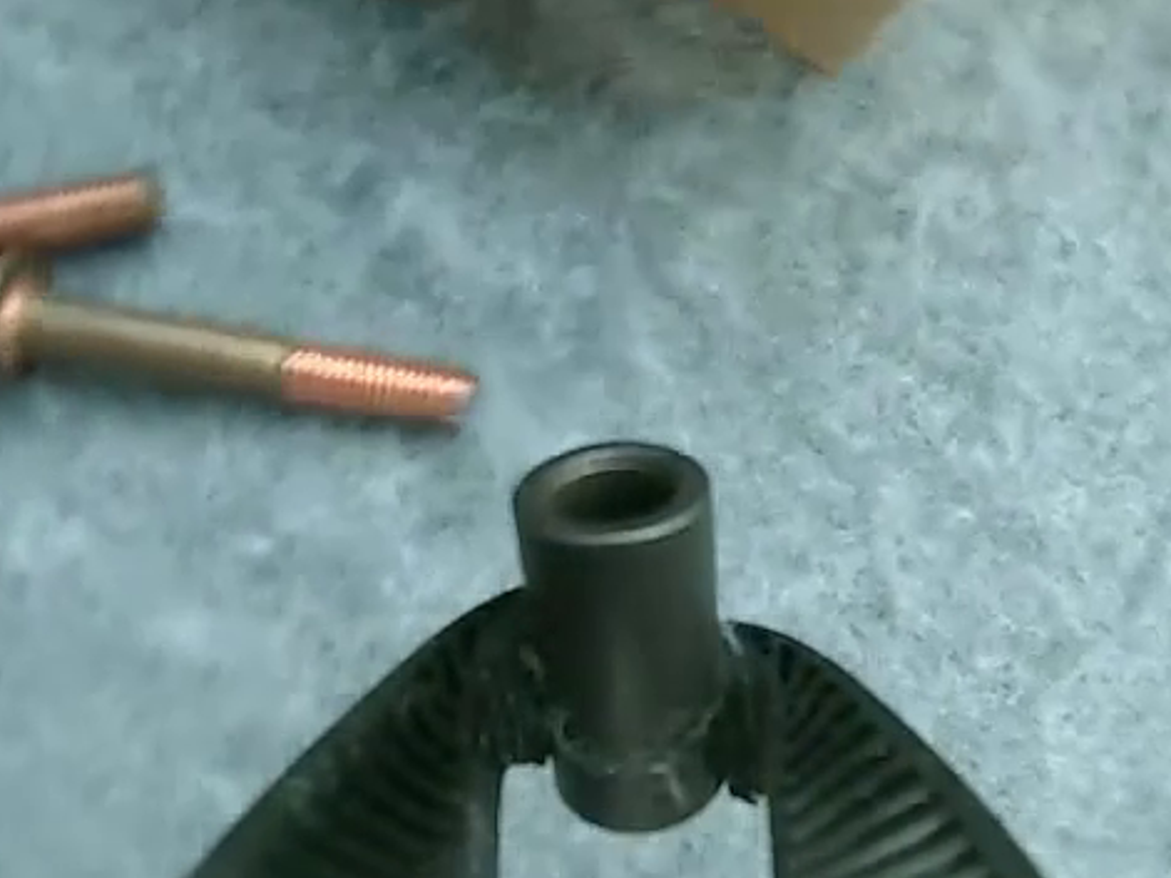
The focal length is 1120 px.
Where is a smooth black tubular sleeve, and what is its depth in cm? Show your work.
Position in the image: (660, 675)
Edges: (605, 447), (648, 830)
Span in pixels = √((648 - 605)² + (830 - 447)²) = 385 px
Real span ≈ 3.8 cm
Distance from the camera = focal length · real span / span in pixels = 1120 · 3.8 / 385 = 11.1 cm
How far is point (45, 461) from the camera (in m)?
0.170
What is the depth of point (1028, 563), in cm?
18.3
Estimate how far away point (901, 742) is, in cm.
10.2
